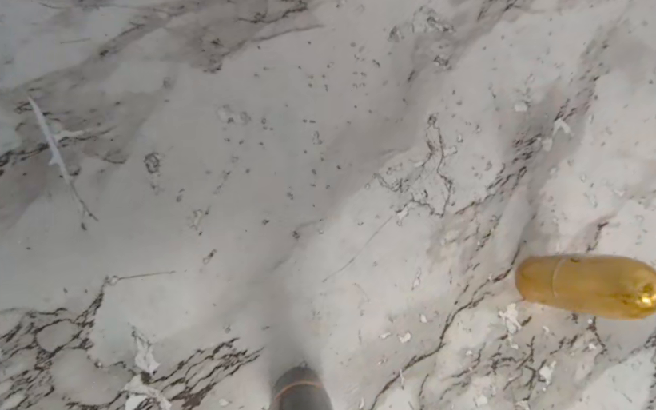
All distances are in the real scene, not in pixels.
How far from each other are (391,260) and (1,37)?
0.159 meters

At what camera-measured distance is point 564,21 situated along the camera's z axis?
0.730 feet

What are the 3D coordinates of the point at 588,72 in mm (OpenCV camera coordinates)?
(116, -55, 222)

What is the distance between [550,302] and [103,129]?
6.73 inches

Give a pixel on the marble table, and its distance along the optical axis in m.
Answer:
[449,65], 0.216 m

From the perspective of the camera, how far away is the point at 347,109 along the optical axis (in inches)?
8.31

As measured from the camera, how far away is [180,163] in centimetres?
20.4

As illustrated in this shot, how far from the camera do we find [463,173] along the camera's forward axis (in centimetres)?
21.3

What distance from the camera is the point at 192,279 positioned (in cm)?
20.2

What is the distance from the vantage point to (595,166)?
0.219 meters

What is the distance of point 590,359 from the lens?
212mm

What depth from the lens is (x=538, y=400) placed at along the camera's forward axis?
20.9 cm

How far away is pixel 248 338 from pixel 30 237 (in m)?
0.081

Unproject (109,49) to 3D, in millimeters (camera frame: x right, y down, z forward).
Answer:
(-78, -53, 205)

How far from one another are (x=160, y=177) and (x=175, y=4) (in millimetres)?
62

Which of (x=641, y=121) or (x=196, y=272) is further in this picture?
(x=641, y=121)
